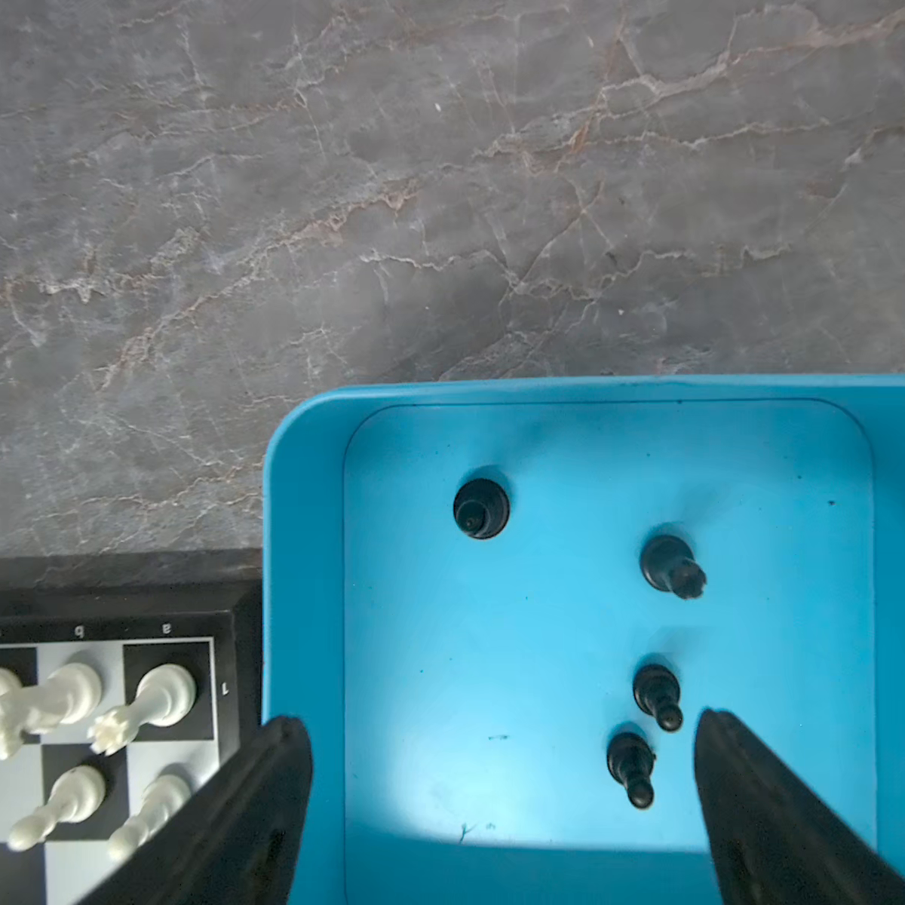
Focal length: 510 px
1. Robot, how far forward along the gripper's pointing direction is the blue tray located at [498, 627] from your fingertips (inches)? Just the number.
2.8
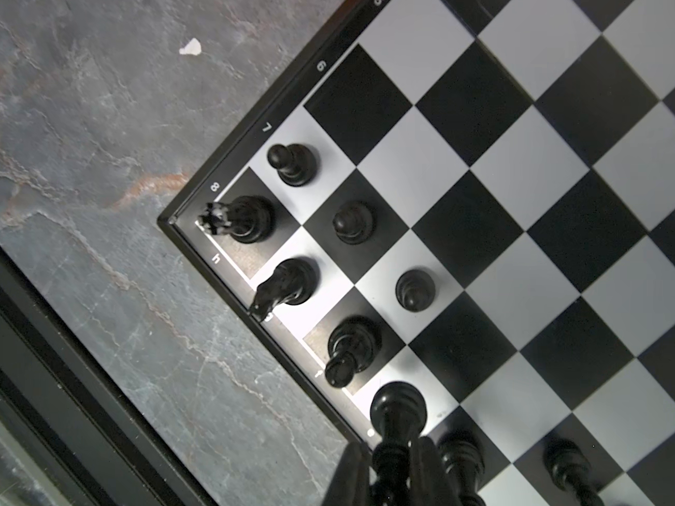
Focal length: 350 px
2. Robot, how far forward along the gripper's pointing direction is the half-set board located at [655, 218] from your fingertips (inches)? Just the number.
2.4
